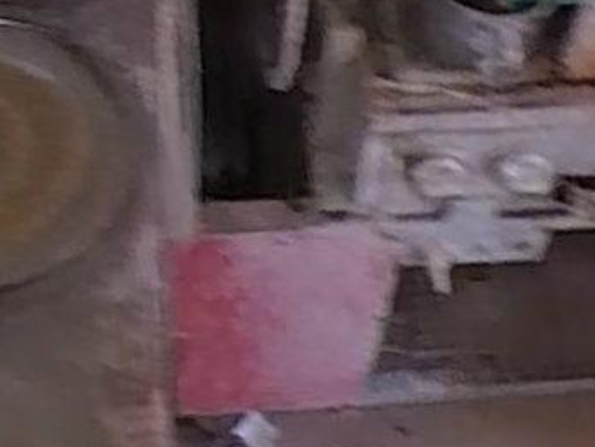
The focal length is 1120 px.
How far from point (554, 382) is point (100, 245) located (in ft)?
3.035

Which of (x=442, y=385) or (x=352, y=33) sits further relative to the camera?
(x=442, y=385)

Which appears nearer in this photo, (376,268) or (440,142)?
(440,142)

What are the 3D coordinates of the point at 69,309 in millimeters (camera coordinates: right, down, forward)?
(-142, 54, 699)

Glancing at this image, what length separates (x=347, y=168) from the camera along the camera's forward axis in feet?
3.501

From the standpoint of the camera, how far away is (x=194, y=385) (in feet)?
4.466

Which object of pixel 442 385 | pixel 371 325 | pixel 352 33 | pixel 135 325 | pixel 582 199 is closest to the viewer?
pixel 135 325

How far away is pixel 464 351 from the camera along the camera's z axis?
4.893 feet

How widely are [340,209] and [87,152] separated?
0.388 metres

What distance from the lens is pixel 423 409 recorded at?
1.518 metres

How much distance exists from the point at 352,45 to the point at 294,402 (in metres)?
0.588

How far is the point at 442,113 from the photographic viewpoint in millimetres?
1016

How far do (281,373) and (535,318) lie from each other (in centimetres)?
37.1

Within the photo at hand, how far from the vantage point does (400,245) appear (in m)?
1.152

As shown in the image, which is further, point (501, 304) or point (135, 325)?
point (501, 304)

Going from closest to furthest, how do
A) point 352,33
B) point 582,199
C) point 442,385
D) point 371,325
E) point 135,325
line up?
point 135,325, point 352,33, point 582,199, point 371,325, point 442,385

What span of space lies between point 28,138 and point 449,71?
0.420 metres

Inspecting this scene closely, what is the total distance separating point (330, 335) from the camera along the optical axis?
4.178ft

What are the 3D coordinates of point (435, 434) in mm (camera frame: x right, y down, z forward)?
(183, 279, 1504)

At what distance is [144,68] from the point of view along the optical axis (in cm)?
84.3

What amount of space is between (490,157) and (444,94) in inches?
3.16

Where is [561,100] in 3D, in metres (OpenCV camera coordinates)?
(0.242, -0.112, 1.030)

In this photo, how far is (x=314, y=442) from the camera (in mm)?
1529
